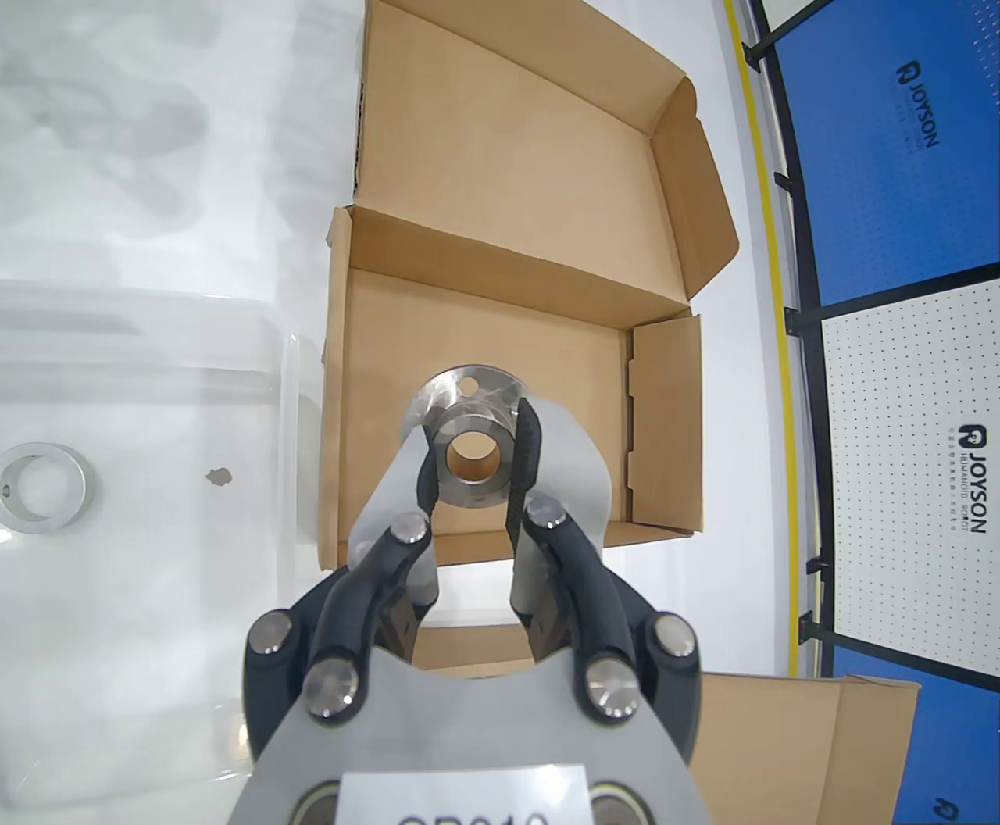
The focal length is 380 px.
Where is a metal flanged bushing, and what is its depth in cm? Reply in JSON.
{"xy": [466, 399], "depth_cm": 11.9}
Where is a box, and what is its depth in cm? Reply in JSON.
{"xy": [536, 222], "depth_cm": 28.6}
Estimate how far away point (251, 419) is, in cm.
25.1
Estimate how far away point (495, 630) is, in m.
0.297
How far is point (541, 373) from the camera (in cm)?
35.1
